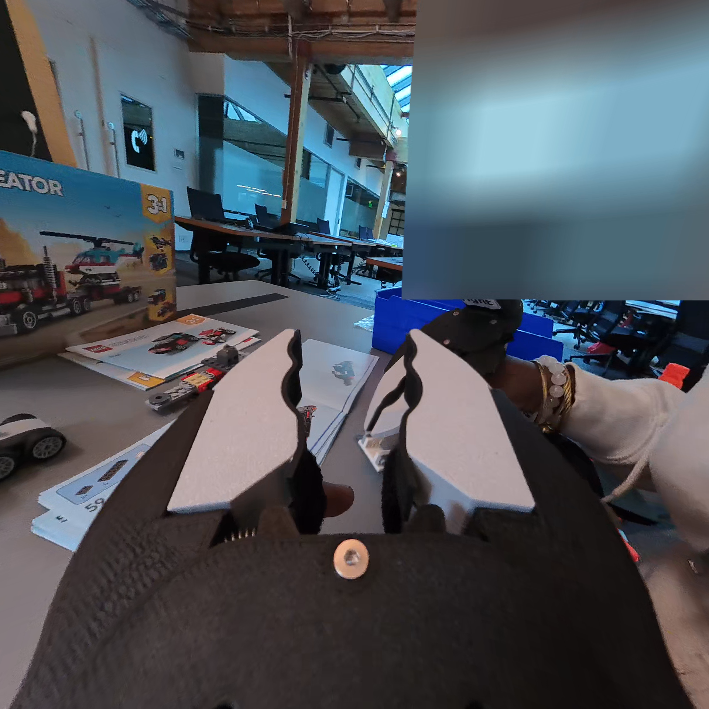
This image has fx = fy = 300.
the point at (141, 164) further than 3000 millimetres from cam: yes
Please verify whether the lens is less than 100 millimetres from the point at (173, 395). no
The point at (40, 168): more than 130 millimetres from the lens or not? yes
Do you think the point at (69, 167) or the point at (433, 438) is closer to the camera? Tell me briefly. Looks like the point at (433, 438).
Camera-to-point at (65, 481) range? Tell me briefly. About 189 millimetres.
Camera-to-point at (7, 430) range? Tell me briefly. Close to 192 millimetres.
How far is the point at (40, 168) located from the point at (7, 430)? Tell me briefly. 239 millimetres or so.
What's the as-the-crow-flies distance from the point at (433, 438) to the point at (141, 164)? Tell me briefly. 5820 millimetres
